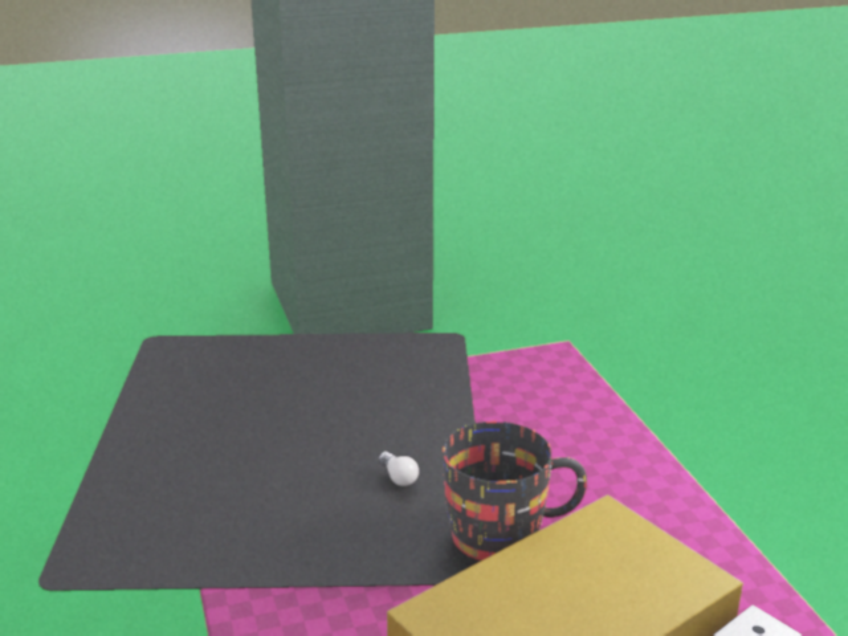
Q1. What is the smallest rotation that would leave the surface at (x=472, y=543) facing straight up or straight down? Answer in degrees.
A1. 80 degrees

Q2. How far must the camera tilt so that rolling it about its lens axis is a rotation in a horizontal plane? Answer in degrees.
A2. 63 degrees

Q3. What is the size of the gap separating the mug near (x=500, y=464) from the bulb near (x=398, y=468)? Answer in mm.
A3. 61 mm

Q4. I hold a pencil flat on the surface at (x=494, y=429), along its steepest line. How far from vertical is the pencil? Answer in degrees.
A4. 1 degree

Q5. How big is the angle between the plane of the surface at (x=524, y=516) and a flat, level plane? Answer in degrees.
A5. 85 degrees

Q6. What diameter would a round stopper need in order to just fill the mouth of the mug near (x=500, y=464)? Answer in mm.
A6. 95 mm

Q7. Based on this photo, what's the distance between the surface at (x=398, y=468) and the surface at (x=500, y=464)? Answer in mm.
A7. 105 mm

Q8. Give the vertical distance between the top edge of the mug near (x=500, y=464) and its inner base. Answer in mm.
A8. 90 mm

